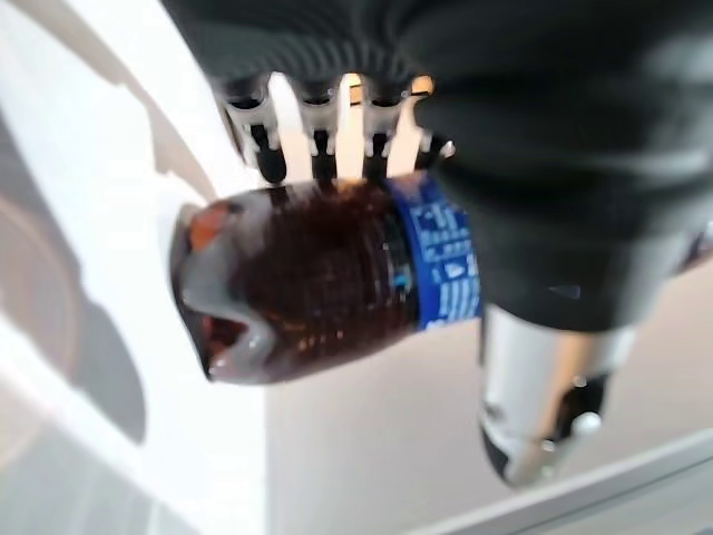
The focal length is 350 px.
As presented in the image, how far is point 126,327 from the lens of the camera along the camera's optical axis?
9.2cm

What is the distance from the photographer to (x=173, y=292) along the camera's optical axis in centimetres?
11.8

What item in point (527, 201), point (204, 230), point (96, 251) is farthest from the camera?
point (204, 230)

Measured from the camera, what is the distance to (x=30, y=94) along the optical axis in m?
0.08

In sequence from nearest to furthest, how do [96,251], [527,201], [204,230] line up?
[527,201] → [96,251] → [204,230]

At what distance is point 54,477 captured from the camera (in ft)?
0.21

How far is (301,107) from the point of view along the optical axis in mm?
125

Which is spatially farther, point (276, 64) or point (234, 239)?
point (234, 239)

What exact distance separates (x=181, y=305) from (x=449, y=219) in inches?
3.78

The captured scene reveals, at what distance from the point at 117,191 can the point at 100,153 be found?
0.01m

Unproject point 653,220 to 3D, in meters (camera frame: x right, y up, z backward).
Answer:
(0.044, 0.010, -0.053)

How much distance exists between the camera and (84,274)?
0.268 ft

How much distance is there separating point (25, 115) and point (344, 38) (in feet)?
0.23

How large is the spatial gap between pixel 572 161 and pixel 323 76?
0.06 m

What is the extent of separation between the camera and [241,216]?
0.12m

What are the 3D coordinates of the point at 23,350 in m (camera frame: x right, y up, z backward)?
(-0.062, -0.012, -0.064)

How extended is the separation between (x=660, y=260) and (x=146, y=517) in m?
0.12

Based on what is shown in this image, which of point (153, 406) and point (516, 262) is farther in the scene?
point (153, 406)

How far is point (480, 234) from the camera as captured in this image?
0.212 feet

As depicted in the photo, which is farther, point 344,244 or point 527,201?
point 344,244

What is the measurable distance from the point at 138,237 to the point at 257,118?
0.06 m

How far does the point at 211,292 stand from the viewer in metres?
0.11

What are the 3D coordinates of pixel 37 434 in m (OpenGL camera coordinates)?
(-0.059, -0.027, -0.063)
